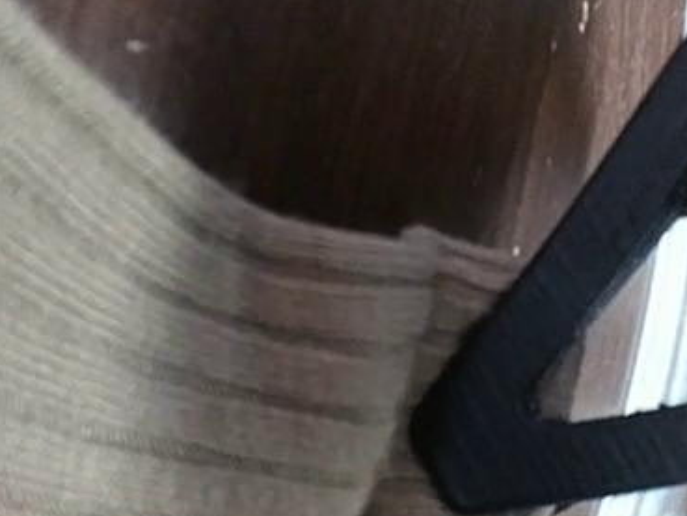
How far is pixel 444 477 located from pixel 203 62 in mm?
56

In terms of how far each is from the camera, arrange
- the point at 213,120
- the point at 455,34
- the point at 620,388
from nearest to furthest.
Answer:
the point at 213,120 < the point at 455,34 < the point at 620,388

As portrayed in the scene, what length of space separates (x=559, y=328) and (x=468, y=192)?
31 millimetres

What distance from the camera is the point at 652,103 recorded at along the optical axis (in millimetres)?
69

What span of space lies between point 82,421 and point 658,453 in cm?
6.1

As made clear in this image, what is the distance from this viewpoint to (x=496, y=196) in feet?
0.343

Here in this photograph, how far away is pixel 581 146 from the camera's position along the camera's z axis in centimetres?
13.3

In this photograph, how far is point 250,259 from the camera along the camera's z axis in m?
0.062

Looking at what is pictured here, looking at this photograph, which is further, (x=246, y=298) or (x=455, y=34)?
(x=455, y=34)

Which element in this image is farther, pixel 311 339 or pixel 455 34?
pixel 455 34

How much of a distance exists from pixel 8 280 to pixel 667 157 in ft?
0.229

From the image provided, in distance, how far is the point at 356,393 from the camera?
0.071m

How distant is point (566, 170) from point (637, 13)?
7.3 cm

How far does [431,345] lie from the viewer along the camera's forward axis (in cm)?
7.8

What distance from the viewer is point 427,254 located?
0.077 m

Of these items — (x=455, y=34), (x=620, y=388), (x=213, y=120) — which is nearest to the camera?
(x=213, y=120)

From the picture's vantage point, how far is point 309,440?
67 mm

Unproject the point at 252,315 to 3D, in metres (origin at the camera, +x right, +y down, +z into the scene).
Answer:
(-0.009, 0.006, 0.062)

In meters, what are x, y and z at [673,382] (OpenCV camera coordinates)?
(0.149, 0.054, 0.252)

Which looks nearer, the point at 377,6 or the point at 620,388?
the point at 377,6

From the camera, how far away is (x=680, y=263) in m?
0.236

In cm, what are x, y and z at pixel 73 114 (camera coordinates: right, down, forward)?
(-2.2, -1.2, 4.7)
